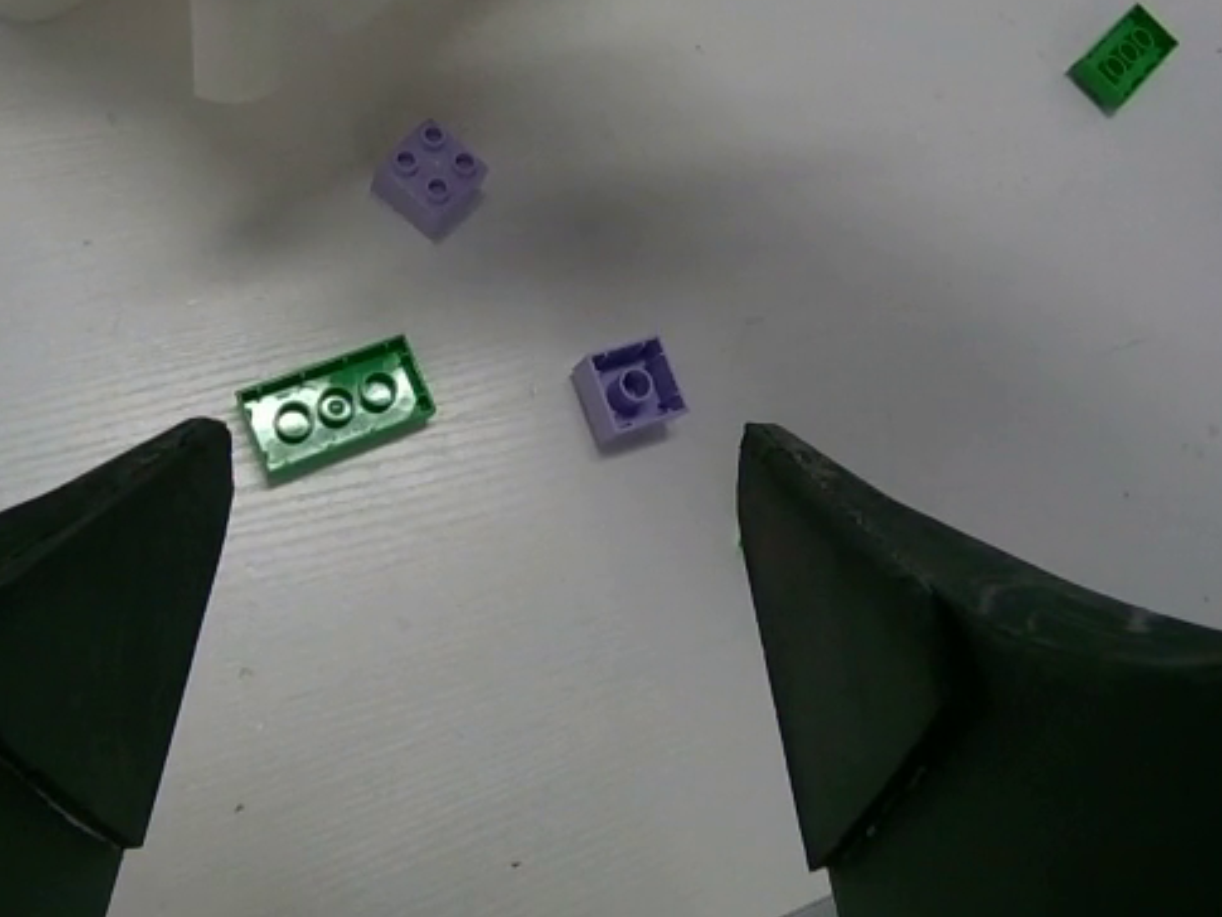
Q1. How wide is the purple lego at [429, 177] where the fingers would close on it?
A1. 0.04 meters.

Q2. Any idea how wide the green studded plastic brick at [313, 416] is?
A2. 0.03 meters.

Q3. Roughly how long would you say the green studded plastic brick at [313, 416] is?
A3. 0.06 meters.

